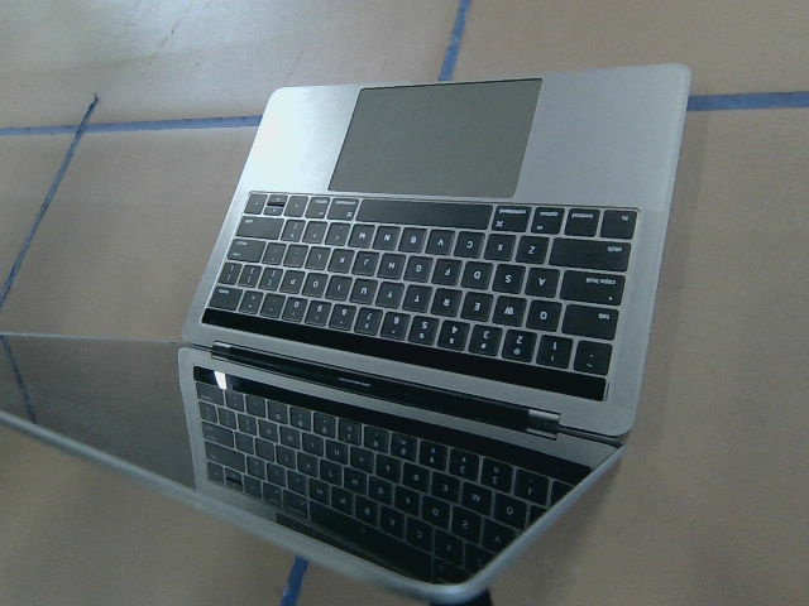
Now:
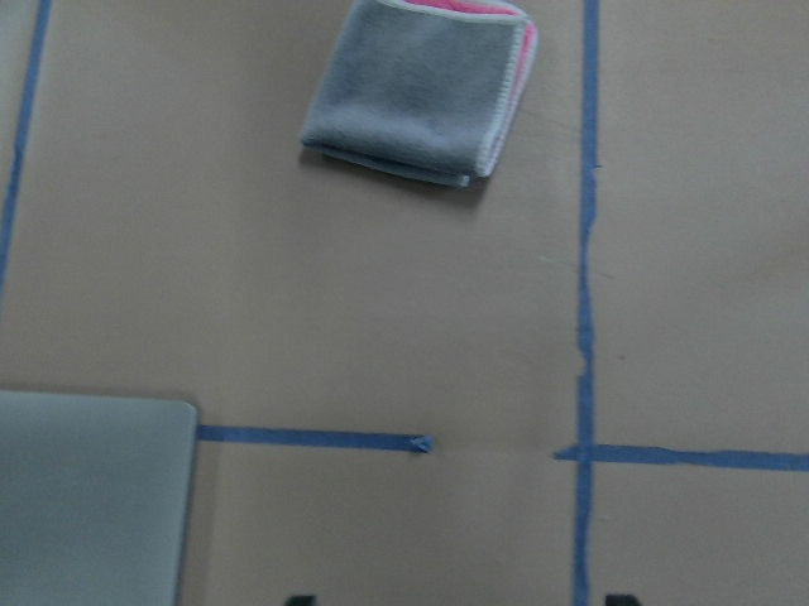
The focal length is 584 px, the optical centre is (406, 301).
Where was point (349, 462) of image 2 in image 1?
out of view
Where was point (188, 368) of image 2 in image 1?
[670, 46]
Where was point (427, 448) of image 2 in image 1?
out of view
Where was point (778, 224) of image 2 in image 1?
out of view
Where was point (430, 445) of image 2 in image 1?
out of view
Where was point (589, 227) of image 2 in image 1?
out of view
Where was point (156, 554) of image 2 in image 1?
[630, 210]
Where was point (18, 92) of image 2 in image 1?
out of view
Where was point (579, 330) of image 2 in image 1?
out of view
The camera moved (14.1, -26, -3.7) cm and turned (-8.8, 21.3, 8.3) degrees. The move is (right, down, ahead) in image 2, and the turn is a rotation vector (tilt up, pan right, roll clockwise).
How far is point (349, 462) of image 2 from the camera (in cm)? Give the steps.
Match in image 1: out of view, so can't triangulate
Depth ≈ 36.1 cm
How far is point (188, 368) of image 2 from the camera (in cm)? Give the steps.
Match in image 1: (670, 46)
Lens distortion: small
With the camera's turn undone = (670, 46) rotated by (8.8, -21.3, -8.3) degrees = (404, -64)
Shift in y = -64 - 368 = -432 px
Pixels from centre = -64 - 301 = -365 px
Depth = (focal length × move down - pixels from centre × move ahead) / shift = (584 × (-26) - (-365) × (-3.7)) / (-432) = (-15184 - 1350.5) / (-432) = -16534.5 / (-432) = 38.3 cm
